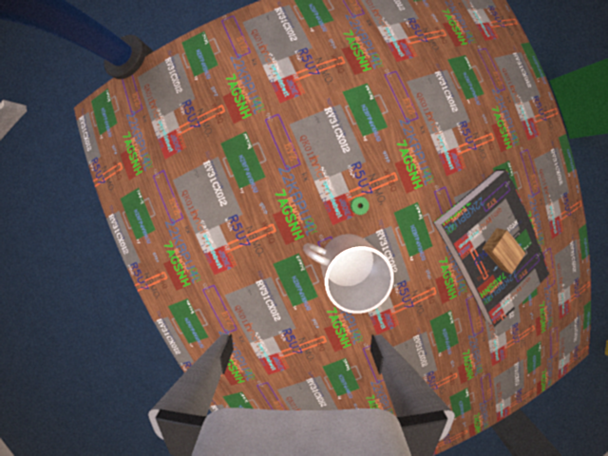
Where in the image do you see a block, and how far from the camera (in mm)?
[503, 250], 421 mm

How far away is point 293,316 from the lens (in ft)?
1.65

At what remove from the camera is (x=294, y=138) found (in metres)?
0.46

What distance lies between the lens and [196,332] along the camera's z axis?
50.7 cm

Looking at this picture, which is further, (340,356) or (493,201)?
(340,356)

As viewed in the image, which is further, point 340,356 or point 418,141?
point 340,356

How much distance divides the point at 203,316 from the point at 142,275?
13.8cm

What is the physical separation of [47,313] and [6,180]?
35.14 inches

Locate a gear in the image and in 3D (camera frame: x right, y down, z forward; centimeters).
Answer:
(363,205), at (9.3, -3.5, 46.2)

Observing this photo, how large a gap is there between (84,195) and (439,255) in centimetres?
155.1

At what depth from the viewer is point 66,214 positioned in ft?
4.04

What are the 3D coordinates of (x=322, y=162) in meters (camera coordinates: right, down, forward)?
(0.030, -0.104, 0.470)

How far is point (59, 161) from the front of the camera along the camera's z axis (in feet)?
3.92

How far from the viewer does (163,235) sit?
1.588ft

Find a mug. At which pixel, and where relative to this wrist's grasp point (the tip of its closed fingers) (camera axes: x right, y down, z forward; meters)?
[353,273], offset (0.084, 0.011, 0.331)

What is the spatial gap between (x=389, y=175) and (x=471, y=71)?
273 millimetres

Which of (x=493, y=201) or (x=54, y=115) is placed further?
(x=54, y=115)

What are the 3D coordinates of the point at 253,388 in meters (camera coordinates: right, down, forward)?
(-0.100, 0.314, 0.522)

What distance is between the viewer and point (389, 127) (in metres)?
0.46

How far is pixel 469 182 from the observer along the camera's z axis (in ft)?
1.55

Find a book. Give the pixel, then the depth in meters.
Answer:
(474, 233), 0.449 meters
